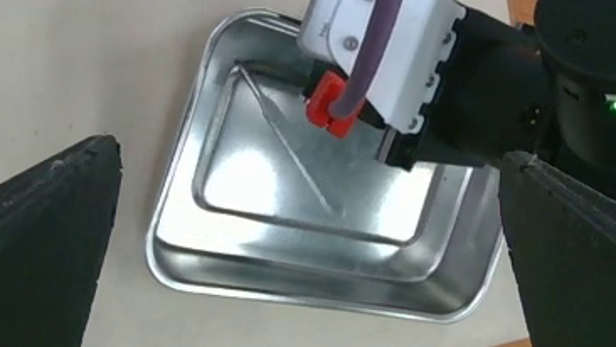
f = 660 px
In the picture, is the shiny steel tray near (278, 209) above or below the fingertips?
below
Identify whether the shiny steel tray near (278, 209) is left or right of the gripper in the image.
left
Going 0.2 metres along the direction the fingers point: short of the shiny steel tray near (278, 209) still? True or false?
false
